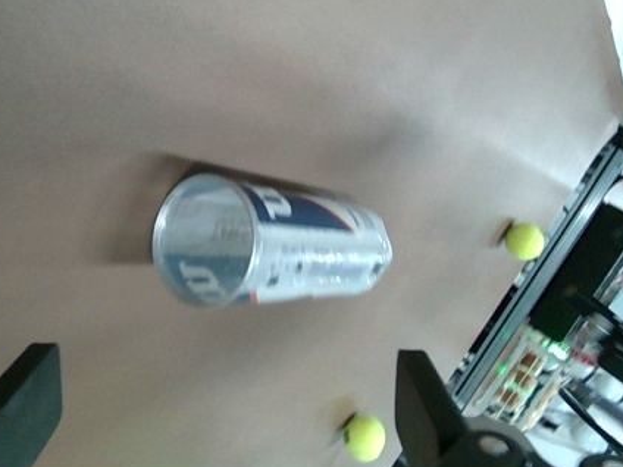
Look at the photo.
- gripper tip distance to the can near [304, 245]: 0.199 m
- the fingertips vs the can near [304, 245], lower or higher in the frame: lower
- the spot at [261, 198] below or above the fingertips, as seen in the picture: above
